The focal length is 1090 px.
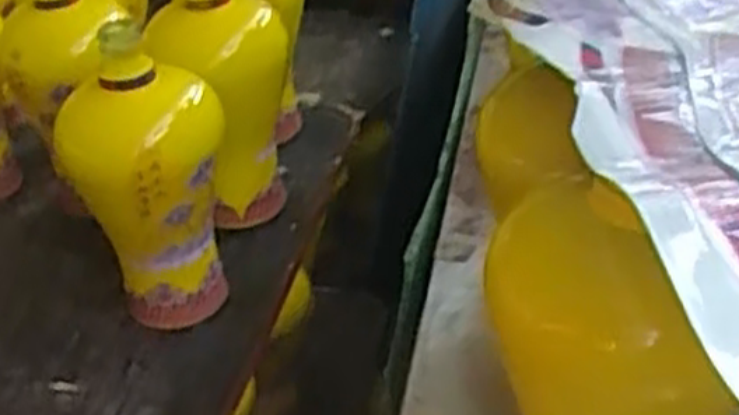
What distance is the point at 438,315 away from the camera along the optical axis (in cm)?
61.8

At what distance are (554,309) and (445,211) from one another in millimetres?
296

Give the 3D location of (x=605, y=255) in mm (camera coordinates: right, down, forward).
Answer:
(81, 16, 386)

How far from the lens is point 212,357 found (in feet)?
2.43

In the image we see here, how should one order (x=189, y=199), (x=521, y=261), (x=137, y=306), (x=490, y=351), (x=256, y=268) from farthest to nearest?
(x=256, y=268)
(x=137, y=306)
(x=189, y=199)
(x=490, y=351)
(x=521, y=261)

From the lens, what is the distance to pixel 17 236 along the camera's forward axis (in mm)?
832

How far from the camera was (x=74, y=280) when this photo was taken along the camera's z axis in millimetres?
776

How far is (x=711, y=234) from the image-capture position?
30.2 cm

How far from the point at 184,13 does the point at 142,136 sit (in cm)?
11.8

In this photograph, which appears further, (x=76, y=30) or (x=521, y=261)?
(x=76, y=30)

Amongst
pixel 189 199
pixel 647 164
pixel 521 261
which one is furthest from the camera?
pixel 189 199

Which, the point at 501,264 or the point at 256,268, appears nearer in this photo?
the point at 501,264

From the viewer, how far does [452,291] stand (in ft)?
2.09

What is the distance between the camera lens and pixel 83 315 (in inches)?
29.13

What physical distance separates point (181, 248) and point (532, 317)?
33.0 centimetres

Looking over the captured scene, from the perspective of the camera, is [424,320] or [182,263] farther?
[182,263]

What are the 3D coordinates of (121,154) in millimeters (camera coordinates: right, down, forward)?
(-145, -31, 631)

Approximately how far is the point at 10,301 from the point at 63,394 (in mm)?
131

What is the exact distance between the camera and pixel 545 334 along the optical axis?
40.5 centimetres

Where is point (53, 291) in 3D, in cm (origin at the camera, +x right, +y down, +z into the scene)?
(-22.5, 6.0, 77.1)

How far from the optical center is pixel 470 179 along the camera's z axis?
27.00 inches

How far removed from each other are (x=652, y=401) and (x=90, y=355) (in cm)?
41.9

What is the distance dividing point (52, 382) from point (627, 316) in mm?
423
